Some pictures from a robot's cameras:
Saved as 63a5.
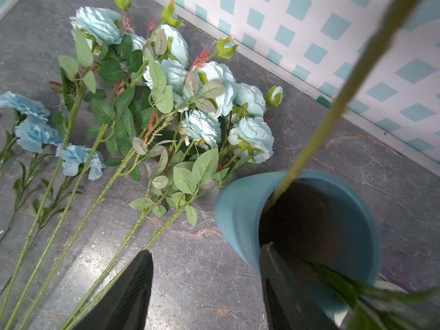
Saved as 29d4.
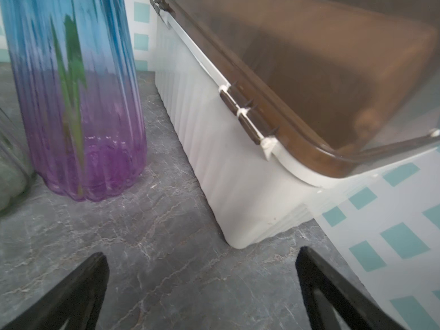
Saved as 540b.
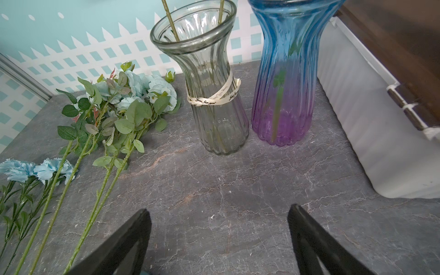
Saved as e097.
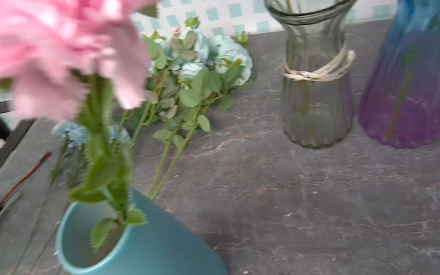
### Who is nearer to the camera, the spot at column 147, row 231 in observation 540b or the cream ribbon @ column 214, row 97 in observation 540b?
spot at column 147, row 231 in observation 540b

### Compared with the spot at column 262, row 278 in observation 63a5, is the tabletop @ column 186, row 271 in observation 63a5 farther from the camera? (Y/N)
Y.

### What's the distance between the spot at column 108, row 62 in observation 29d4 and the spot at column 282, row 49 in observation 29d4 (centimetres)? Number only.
11.8

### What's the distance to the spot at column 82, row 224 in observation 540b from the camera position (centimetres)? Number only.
30.3

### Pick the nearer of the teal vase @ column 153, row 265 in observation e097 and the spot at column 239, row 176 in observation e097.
teal vase @ column 153, row 265 in observation e097

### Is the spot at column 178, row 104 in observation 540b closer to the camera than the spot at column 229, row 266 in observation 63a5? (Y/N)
N.

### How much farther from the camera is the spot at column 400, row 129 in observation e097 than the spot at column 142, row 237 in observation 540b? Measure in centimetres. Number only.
28.2

